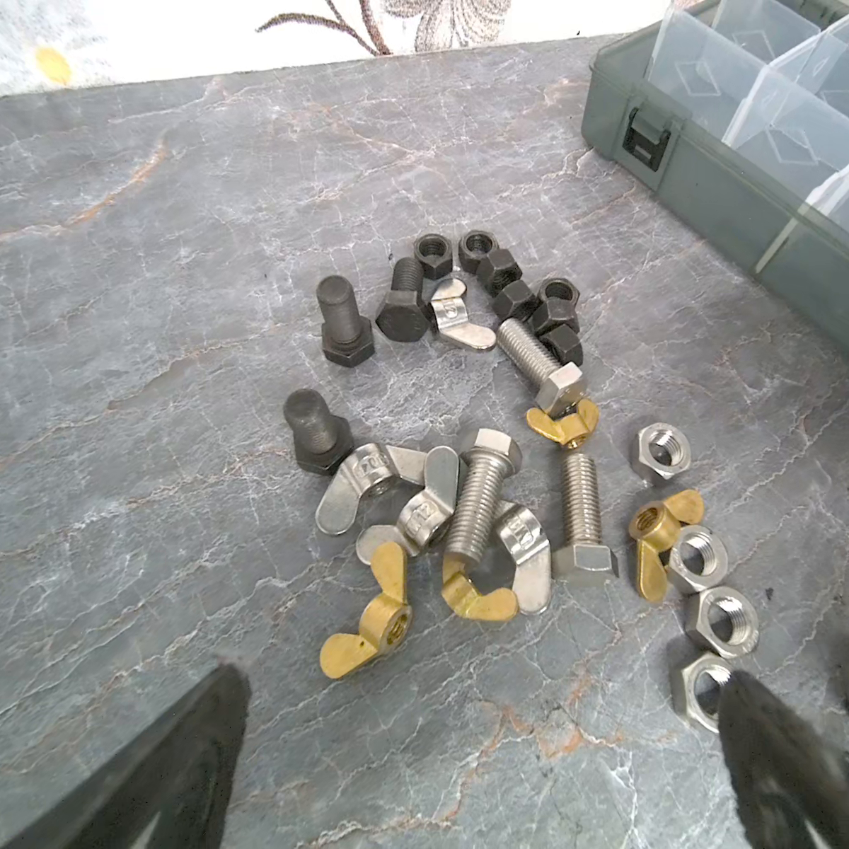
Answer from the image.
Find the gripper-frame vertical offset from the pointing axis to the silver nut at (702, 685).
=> 3.3 inches down
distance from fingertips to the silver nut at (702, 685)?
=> approximately 5.3 inches
